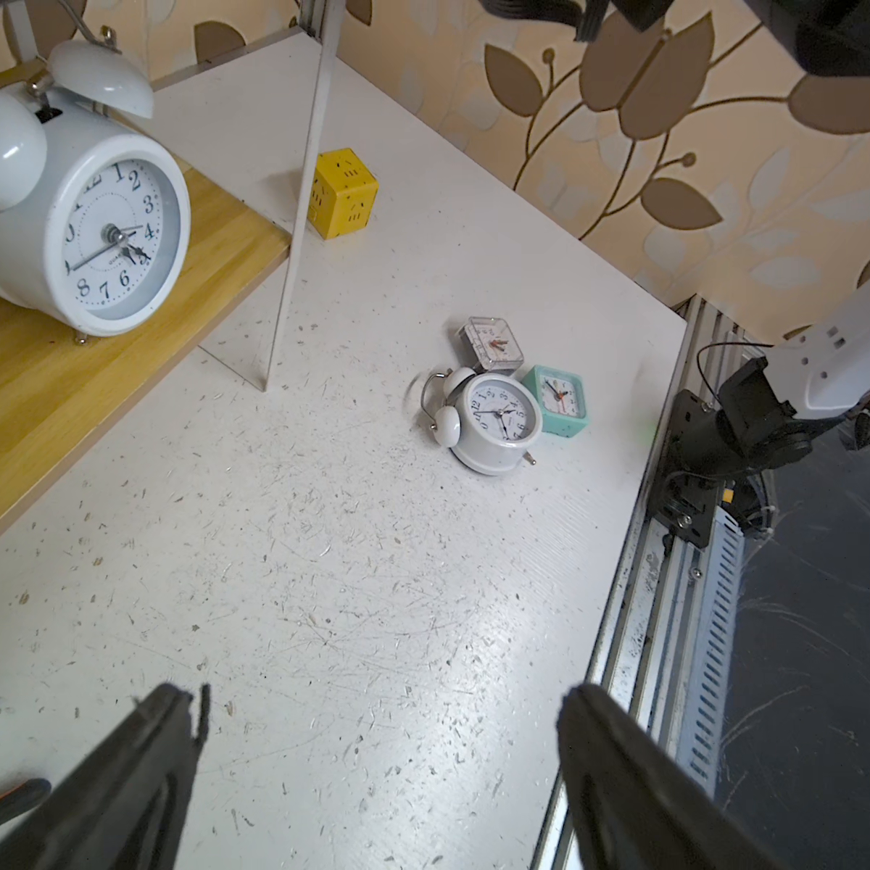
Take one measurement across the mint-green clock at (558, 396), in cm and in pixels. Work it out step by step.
Physical size: about 7.3 cm
Edges: (546, 367), (574, 433)
Apparent size = sqrt((574 - 546)^2 + (433 - 367)^2) = 72 px
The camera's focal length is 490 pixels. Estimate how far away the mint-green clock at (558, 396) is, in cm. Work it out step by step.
Depth = focal length * physical size / apparent size = 490 * 7.3 / 72 = 49.7 cm
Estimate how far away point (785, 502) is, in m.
0.576
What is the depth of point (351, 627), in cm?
36.6
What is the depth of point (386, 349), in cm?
49.9
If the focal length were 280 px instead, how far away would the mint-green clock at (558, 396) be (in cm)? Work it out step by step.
Depth = focal length * physical size / apparent size = 280 * 7.3 / 72 = 28.4 cm
